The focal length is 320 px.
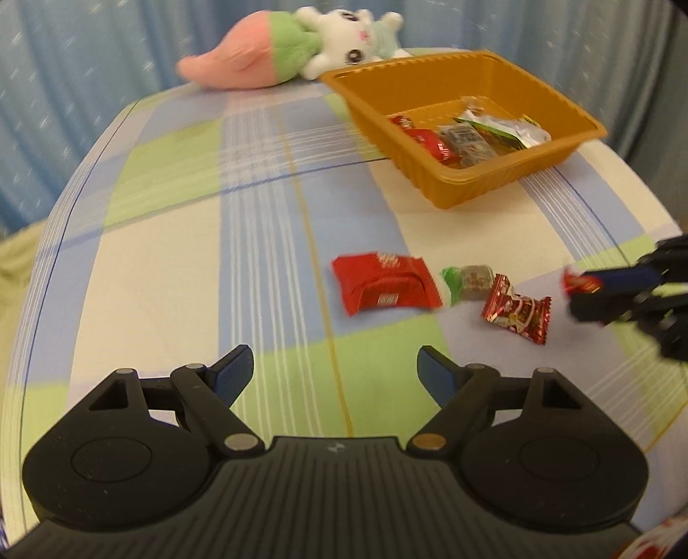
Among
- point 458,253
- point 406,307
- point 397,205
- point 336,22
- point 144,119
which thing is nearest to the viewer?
point 406,307

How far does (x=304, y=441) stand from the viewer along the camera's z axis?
6.0 centimetres

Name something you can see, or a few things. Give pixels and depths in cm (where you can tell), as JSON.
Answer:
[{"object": "orange tray", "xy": [469, 189]}, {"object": "red foil candy", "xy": [518, 314], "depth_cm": 18.6}, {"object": "green-ended candy", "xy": [469, 282], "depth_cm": 20.5}, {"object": "red packet", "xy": [385, 284], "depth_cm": 20.0}]

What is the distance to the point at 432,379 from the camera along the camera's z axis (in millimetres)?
116

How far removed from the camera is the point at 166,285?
0.785ft

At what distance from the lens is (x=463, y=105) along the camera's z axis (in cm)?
36.5

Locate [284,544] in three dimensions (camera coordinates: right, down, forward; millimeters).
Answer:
(-8, 41, 35)

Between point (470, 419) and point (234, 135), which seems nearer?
point (470, 419)

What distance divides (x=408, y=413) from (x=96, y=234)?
0.354m

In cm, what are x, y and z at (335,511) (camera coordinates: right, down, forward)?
(0.0, 3.9, 4.2)

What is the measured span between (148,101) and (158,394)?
676mm

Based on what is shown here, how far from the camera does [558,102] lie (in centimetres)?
28.4

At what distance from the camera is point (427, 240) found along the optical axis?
0.810 feet

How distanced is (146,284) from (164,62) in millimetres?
600

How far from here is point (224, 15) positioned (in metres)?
0.512

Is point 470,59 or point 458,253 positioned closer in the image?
point 458,253

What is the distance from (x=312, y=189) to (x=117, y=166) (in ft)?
1.018

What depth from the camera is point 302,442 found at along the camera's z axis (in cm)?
6.0
